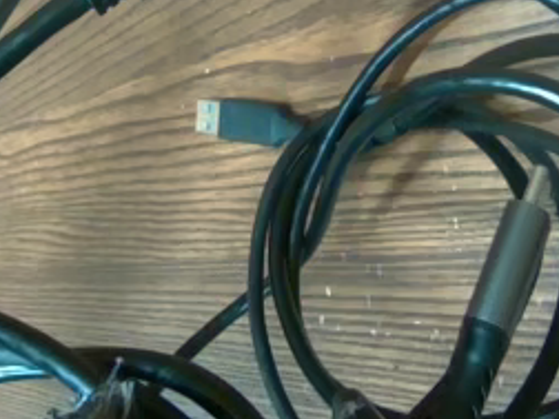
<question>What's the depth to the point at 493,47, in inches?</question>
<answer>approx. 7.3 in</answer>
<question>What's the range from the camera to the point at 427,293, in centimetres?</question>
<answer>approx. 21.4 cm</answer>
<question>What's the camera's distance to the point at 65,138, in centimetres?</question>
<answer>approx. 32.3 cm</answer>
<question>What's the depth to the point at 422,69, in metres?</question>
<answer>approx. 0.200 m</answer>
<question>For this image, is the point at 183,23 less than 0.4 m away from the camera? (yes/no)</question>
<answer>yes</answer>
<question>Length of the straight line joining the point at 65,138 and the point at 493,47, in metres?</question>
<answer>approx. 0.206 m</answer>
